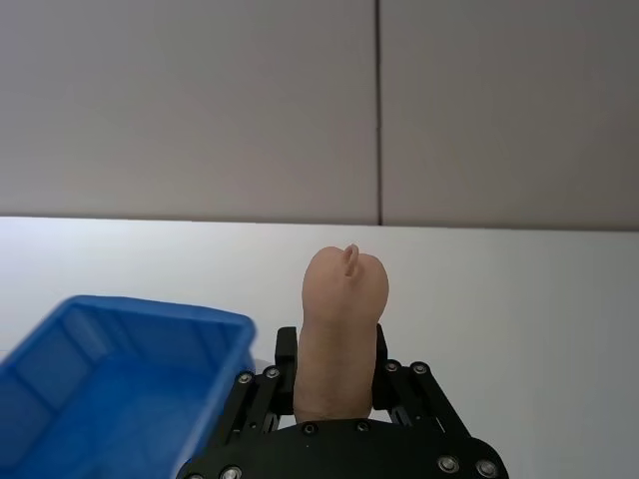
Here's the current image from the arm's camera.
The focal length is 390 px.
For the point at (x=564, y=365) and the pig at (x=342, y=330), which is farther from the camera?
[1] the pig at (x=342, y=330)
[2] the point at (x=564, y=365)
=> 2
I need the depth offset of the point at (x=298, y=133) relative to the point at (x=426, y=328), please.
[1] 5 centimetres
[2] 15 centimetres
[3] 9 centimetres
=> 3
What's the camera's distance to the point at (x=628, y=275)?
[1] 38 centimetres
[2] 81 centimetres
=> 1
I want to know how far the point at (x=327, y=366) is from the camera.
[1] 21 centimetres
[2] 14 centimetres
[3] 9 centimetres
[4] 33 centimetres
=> 2
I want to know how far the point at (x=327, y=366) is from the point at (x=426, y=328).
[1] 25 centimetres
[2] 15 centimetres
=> 1
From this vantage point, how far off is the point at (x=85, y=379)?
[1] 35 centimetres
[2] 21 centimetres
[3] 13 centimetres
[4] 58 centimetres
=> 1
